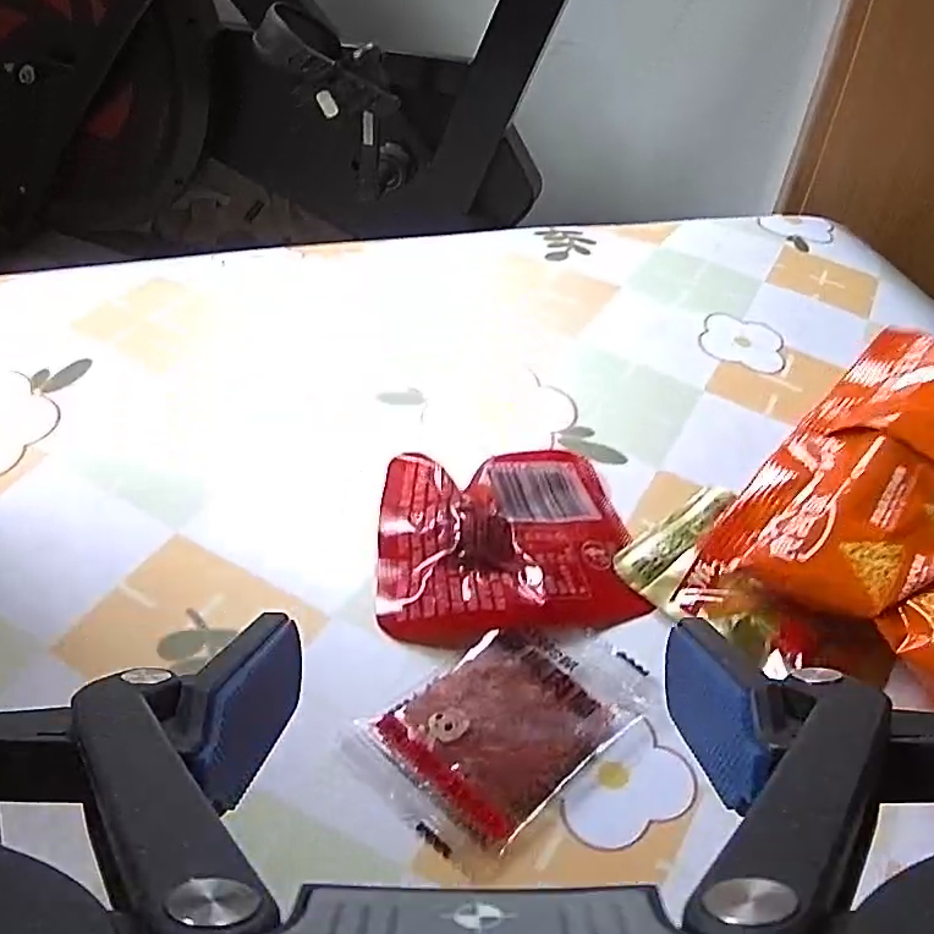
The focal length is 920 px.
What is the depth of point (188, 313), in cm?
35.1
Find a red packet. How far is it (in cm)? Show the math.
Position in the image: (522, 548)
Edge pixels: (377, 552), (623, 545)
Span in pixels = sqrt((623 - 377)^2 + (552 - 545)^2) = 246 px
Physical span: about 7.6 cm
Distance = focal length * physical span / span in pixels = 920 * 7.6 / 246 = 28.4 cm
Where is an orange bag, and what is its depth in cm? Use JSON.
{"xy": [841, 526], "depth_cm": 24.8}
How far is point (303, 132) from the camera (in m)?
1.032
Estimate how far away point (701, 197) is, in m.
1.220
